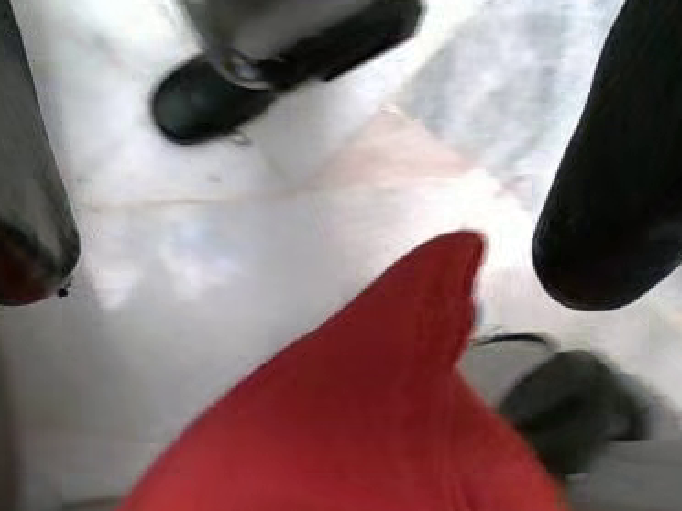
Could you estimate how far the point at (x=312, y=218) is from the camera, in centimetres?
65.5 centimetres, roughly.

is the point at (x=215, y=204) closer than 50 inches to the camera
Yes.

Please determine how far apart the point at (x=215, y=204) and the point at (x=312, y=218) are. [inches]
The distance is about 3.4 inches.

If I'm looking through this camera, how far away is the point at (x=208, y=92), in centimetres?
The point at (x=208, y=92) sits about 58.5 centimetres away.

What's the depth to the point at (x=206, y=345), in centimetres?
Looks like 64.0 centimetres.

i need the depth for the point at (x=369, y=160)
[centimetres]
That's 66.5 centimetres.

